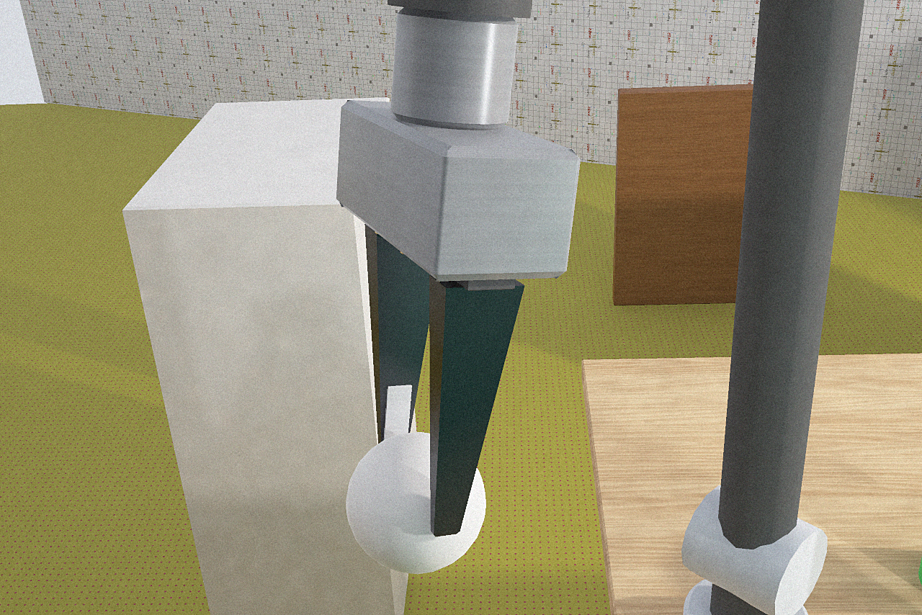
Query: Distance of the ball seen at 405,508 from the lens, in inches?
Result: I'd say 17.8 inches.
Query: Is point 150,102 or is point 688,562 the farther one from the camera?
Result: Point 150,102 is more distant.
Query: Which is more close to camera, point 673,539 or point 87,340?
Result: It looks like point 673,539 is nearer.
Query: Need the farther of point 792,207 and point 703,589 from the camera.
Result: Point 703,589 lies farther out.
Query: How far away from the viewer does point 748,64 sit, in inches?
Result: Estimated at 142.6 inches.
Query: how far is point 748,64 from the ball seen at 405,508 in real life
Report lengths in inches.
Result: roughly 136.9 inches
